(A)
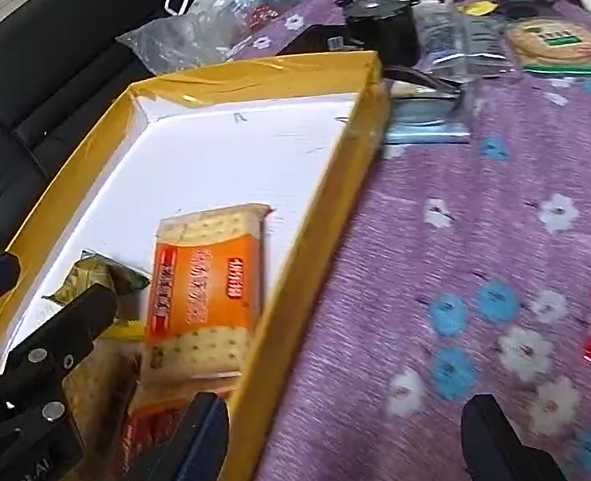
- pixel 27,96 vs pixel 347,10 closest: pixel 347,10
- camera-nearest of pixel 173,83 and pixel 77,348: pixel 77,348
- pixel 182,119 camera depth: 41.1 centimeters
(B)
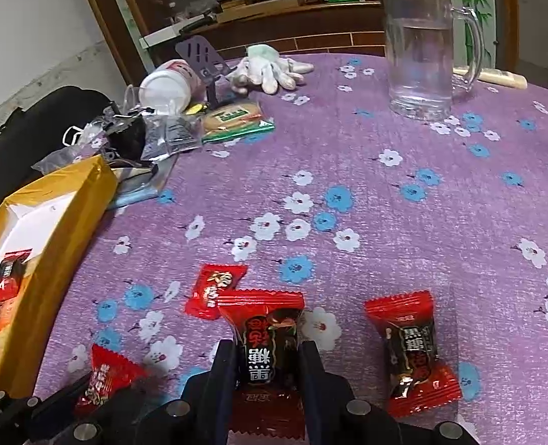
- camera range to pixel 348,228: 21.4 centimeters
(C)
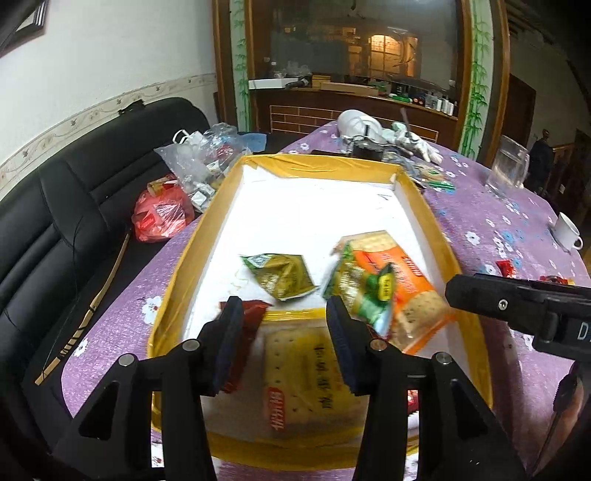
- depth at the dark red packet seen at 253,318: 15.1 centimeters
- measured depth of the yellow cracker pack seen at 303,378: 12.4 centimeters
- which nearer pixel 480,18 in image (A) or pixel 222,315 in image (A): pixel 222,315 in image (A)
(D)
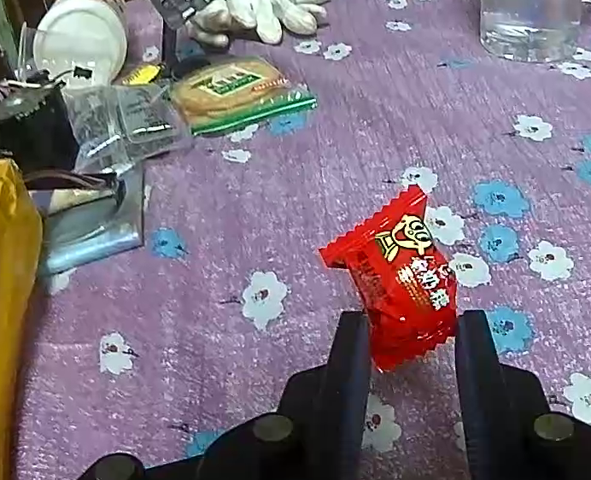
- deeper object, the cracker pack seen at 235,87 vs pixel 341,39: pixel 341,39
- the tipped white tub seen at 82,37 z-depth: 38.6 centimeters
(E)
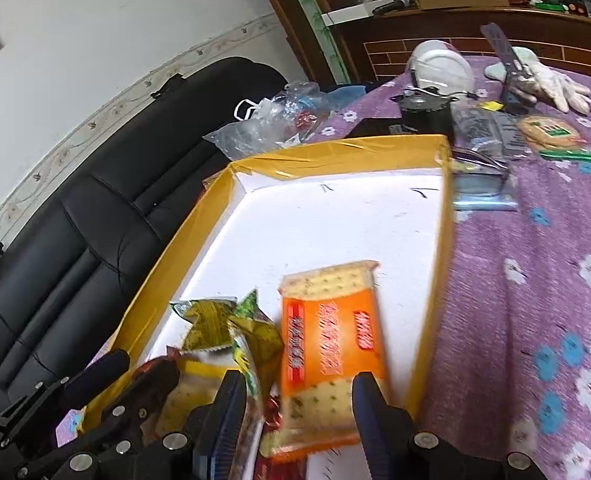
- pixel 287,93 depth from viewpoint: 112.7 centimeters
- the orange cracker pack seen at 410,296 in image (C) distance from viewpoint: 15.7 centimeters
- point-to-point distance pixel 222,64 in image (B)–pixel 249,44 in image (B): 78.2 centimeters
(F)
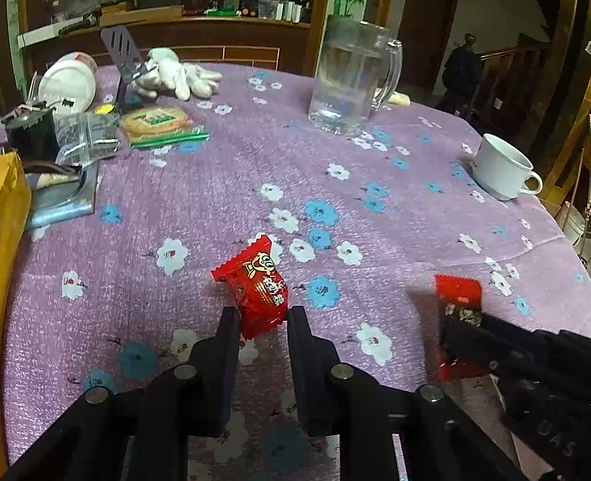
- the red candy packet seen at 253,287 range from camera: 12.1 centimeters
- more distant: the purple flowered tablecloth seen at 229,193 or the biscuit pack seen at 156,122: the biscuit pack
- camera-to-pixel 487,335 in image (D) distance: 10.4 centimeters
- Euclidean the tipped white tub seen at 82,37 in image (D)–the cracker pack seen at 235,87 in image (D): 15.7 centimeters
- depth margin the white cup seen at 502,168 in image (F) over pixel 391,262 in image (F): 9.4 centimeters
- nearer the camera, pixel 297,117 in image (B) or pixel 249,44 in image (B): pixel 297,117 in image (B)
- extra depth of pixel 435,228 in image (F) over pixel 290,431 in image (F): 13.6 centimeters
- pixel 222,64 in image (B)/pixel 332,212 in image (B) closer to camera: pixel 332,212 in image (B)
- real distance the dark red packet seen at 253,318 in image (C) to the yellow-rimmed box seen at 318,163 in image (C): 23.1 centimeters
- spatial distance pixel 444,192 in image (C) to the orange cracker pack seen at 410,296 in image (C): 30.1 centimeters
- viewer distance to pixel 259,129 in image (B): 35.1 centimeters
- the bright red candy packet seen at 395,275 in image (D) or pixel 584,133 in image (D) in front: the bright red candy packet seen at 395,275 in image (D)
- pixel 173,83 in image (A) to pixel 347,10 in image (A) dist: 15.7 centimeters
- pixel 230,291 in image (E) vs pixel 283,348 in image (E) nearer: pixel 283,348 in image (E)
